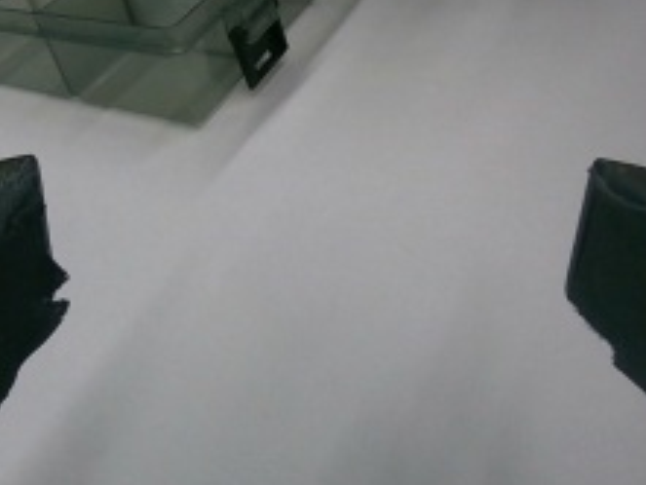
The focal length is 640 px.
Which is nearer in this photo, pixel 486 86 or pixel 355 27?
pixel 486 86

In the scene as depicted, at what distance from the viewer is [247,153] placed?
0.221 metres

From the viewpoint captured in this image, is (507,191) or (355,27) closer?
(507,191)

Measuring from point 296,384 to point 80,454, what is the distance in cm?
5.5

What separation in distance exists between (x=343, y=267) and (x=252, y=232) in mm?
32

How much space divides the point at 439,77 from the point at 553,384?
0.128 meters

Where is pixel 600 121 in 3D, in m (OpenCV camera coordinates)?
(0.090, -0.040, 0.213)

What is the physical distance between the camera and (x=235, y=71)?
239 millimetres

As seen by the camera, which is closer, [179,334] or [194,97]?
[179,334]

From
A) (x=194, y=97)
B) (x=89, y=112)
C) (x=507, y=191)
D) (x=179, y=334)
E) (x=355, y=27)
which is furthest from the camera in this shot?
(x=355, y=27)

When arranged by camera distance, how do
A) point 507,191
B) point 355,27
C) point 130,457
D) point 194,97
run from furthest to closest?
point 355,27, point 194,97, point 507,191, point 130,457

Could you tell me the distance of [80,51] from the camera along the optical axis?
227 mm

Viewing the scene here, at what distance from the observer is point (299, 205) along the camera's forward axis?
0.200m

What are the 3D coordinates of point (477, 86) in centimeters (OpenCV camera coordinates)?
(5.5, -5.7, 23.2)

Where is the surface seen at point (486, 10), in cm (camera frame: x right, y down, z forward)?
(6.8, -9.7, 26.7)

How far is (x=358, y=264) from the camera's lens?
0.598ft

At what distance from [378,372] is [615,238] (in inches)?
3.19

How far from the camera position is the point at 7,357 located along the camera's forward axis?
0.271 ft

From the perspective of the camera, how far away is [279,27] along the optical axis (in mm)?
242

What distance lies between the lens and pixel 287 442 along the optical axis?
148 mm

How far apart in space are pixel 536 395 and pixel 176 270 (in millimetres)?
103

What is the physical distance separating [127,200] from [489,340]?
12.4 centimetres

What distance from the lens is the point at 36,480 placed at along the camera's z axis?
14.6 centimetres
